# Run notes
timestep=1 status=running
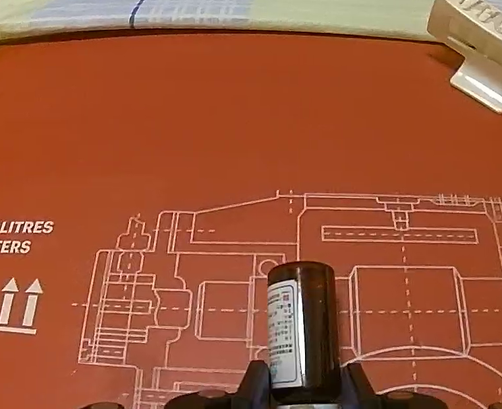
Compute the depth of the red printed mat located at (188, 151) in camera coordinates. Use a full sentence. Relative to the camera, the red printed mat located at (188, 151) sits at a depth of 234 millimeters.
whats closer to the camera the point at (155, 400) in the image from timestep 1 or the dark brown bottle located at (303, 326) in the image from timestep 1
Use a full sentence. Of the dark brown bottle located at (303, 326) in the image from timestep 1 and the point at (155, 400) in the image from timestep 1, the one nearer the lens is the dark brown bottle located at (303, 326) in the image from timestep 1.
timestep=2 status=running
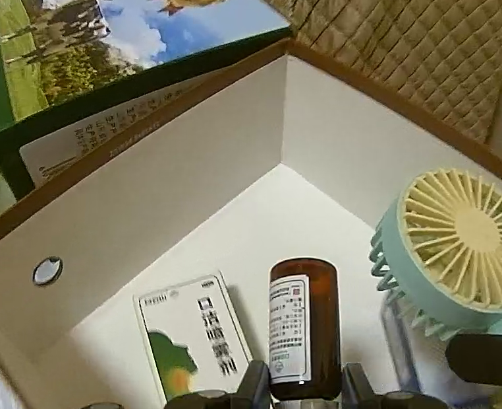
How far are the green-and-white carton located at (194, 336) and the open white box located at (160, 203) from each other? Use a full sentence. The 3D distance between the green-and-white carton located at (194, 336) and the open white box located at (160, 203) comes to 85 millimeters.
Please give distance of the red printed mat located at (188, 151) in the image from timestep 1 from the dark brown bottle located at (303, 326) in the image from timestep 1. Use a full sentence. The real-world distance between the red printed mat located at (188, 151) in the image from timestep 1 and the dark brown bottle located at (303, 326) in the image from timestep 1 is approximately 117 millimeters.
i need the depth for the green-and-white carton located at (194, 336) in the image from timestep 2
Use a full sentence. From the lens, the green-and-white carton located at (194, 336) in the image from timestep 2 is about 265 millimeters away.
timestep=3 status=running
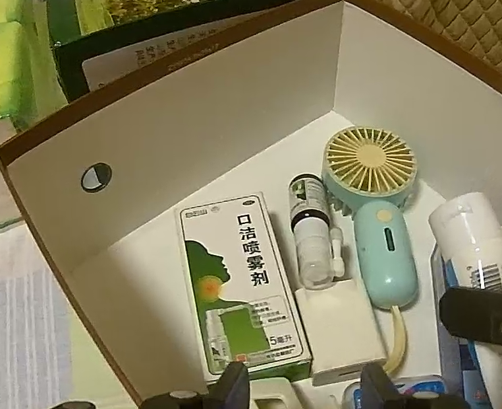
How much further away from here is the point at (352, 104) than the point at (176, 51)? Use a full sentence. How much farther the point at (352, 104) is than the point at (176, 51) from the camera: 108 millimeters.
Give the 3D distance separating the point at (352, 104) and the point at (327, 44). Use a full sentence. The distance from the point at (352, 104) to the point at (327, 44) is 56 millimeters.
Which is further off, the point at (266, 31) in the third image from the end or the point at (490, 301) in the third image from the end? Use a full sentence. Between the point at (490, 301) in the third image from the end and the point at (266, 31) in the third image from the end, the one that lies farther from the camera is the point at (266, 31) in the third image from the end.
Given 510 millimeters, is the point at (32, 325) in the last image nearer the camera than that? yes
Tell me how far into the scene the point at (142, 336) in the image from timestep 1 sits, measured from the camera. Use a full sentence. Measured from the camera, the point at (142, 336) in the image from timestep 1 is 185 millimeters away.
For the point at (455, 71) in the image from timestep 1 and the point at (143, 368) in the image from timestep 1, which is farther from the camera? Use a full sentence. Between the point at (143, 368) in the image from timestep 1 and the point at (455, 71) in the image from timestep 1, the one that lies farther from the camera is the point at (455, 71) in the image from timestep 1.
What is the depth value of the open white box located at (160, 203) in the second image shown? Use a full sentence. From where the picture was taken, the open white box located at (160, 203) in the second image shown is about 303 millimeters away.
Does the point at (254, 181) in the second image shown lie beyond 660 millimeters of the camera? no
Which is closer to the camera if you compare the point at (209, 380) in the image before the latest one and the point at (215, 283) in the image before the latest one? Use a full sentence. The point at (209, 380) in the image before the latest one and the point at (215, 283) in the image before the latest one differ in depth, and the closer of them is the point at (209, 380) in the image before the latest one.
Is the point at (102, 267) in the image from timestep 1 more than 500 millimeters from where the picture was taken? no
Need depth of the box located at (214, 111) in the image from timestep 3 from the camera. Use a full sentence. The box located at (214, 111) in the image from timestep 3 appears at a camera distance of 306 millimeters.
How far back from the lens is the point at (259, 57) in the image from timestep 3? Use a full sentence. From where the picture was taken, the point at (259, 57) in the image from timestep 3 is about 301 millimeters away.
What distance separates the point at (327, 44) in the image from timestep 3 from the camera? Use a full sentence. The camera is separated from the point at (327, 44) in the image from timestep 3 by 332 millimeters.
